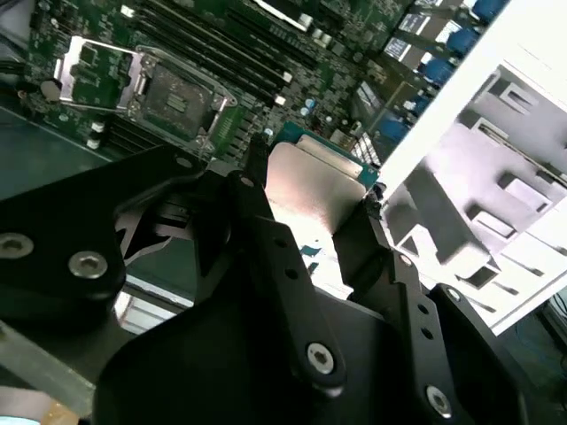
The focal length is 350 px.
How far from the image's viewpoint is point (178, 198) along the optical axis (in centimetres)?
10.1

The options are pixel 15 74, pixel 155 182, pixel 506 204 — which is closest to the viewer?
pixel 155 182

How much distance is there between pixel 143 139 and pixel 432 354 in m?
0.356

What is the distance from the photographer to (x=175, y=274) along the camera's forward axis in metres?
0.292

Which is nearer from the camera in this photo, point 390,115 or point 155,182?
point 155,182

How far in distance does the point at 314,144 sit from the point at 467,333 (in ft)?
0.266

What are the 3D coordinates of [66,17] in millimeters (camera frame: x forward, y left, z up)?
(307, 191, 171)

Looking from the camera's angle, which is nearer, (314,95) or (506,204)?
(314,95)

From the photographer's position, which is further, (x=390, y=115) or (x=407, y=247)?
(x=407, y=247)

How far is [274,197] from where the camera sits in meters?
0.146

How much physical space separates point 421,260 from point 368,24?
0.951 ft

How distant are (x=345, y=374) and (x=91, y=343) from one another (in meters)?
0.045

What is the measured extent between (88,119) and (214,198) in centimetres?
32.4

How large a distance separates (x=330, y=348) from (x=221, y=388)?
2.0 cm

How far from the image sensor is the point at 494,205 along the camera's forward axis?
1.304ft

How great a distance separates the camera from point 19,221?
0.065 meters

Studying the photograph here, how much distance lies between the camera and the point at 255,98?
338 millimetres

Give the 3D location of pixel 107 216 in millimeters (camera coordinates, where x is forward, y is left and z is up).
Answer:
(75, 37, -1)

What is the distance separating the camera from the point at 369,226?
136 millimetres

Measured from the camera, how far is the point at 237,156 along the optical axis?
0.370 meters

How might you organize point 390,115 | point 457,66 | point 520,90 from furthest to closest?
point 520,90 → point 390,115 → point 457,66

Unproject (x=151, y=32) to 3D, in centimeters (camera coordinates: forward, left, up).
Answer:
(31.1, 11.6, 16.0)

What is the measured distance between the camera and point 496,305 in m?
0.484
